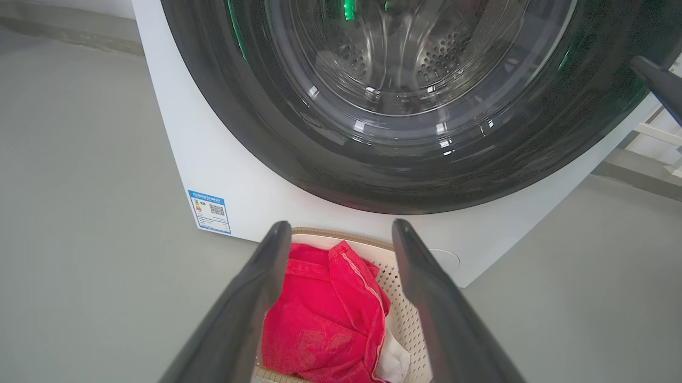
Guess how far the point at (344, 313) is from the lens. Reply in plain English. Roughly 398 millimeters.
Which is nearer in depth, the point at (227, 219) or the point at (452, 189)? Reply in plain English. The point at (452, 189) is closer.
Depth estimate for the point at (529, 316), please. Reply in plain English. 562 millimeters.
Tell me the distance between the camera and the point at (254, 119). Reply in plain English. Approximately 316 millimeters.
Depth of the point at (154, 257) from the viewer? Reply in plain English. It's about 518 millimeters away.
